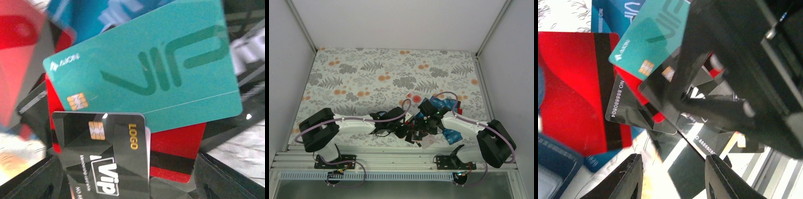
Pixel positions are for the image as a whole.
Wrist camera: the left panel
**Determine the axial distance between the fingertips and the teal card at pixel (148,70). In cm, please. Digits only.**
0.6

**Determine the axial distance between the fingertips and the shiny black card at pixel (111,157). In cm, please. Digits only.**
0.7

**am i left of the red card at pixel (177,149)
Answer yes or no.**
yes

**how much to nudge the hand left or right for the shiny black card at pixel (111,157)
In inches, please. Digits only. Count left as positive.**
+0.4

